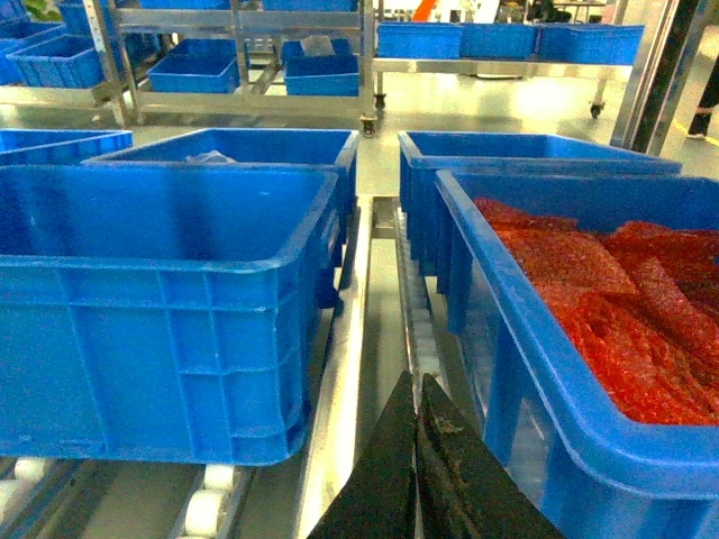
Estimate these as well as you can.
From the viewpoint of this photo, the surface at (593, 264) is 46 centimeters away.
The camera is separated from the surface at (51, 419) by 32 centimeters.
Given the surface at (625, 328) and the surface at (419, 328), the farther one from the lens is the surface at (419, 328).
The nearer to the camera, of the surface at (528, 256) and the surface at (270, 345), is the surface at (270, 345).
The surface at (599, 261) appears at a camera distance of 47 centimeters.
